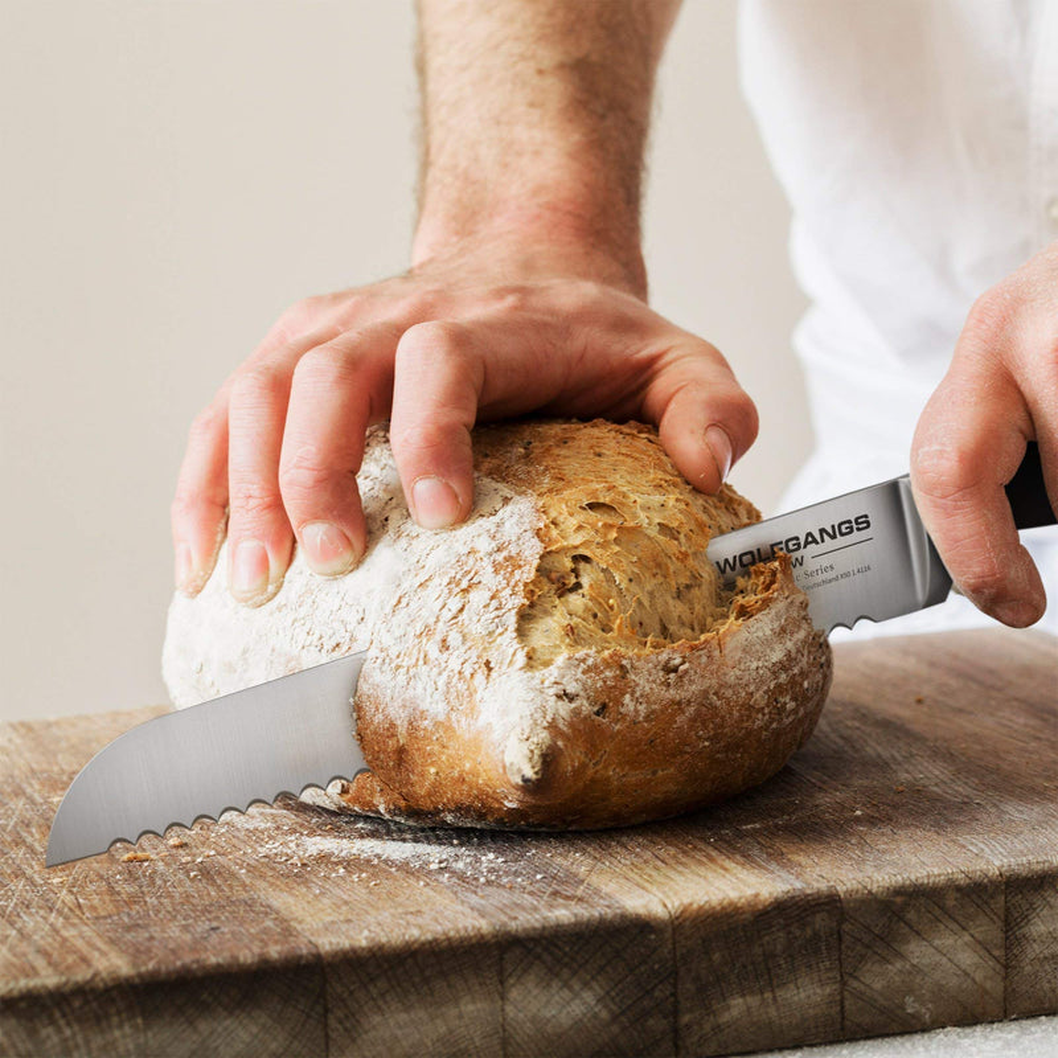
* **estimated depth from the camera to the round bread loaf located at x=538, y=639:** 21.4 in
